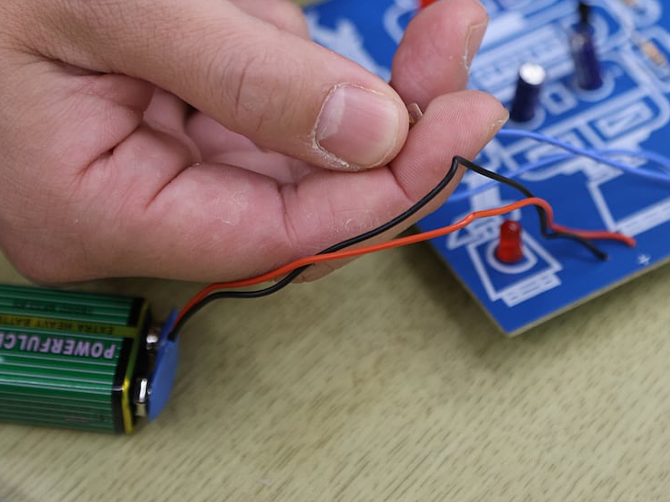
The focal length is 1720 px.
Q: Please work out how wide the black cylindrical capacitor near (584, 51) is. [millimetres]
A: 5 mm
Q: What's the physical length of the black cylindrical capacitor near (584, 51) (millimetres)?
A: 19 mm
